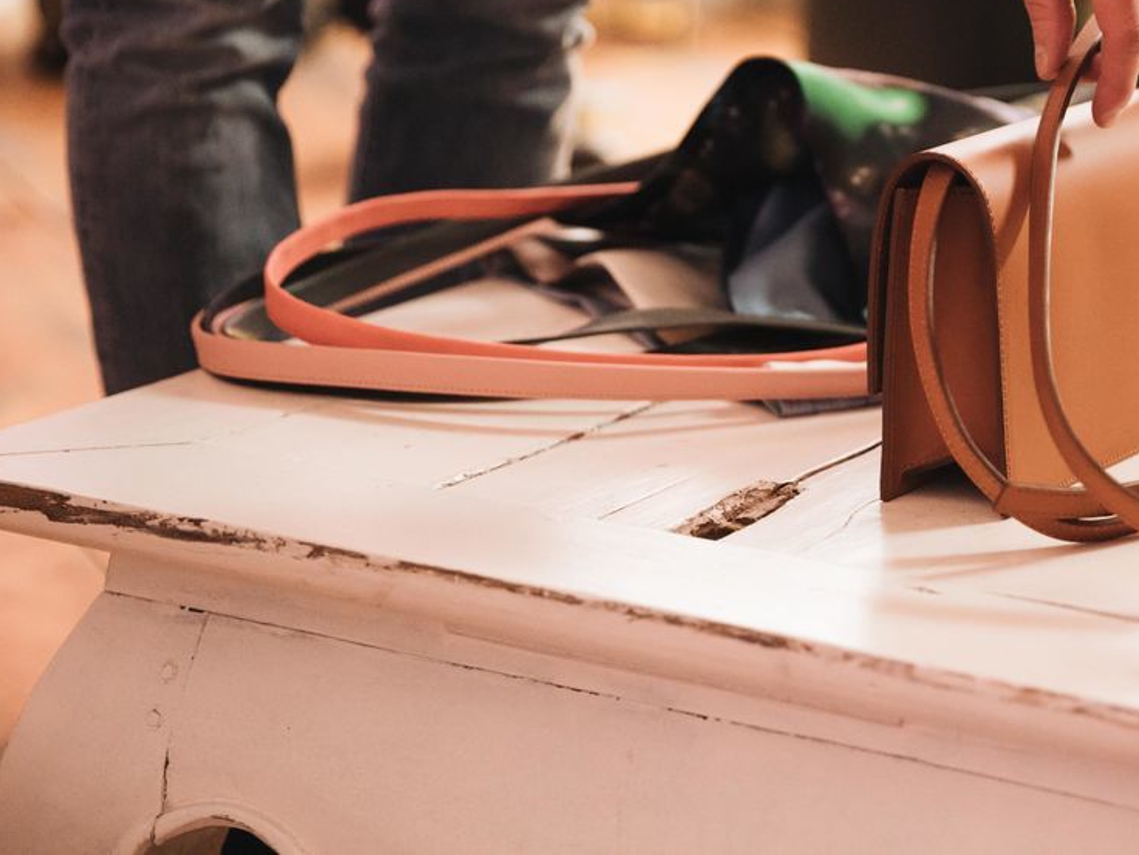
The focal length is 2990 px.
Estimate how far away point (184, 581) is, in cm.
130.7
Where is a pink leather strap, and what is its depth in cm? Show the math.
Pixel: (489, 358)
Endpoints: (205, 316), (864, 375)
Span in the image = √((864 - 205)² + (375 - 316)²) = 662 px
Physical span ≈ 32.1 cm
Distance = focal length · physical span / span in the image = 2990 · 32.1 / 662 = 145.0 cm
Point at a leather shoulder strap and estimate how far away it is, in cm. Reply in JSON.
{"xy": [1099, 485], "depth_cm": 121.5}
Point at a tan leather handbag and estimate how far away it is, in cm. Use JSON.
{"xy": [1067, 322], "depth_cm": 131.6}
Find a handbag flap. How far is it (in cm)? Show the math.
Pixel: (1104, 281)
Endpoints: (1088, 106), (1108, 463)
Span in the image = √((1108 - 1088)² + (463 - 106)²) = 358 px
Physical span ≈ 16.3 cm
Distance = focal length · physical span / span in the image = 2990 · 16.3 / 358 = 136.1 cm
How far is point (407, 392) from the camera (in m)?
1.467
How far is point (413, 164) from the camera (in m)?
1.846
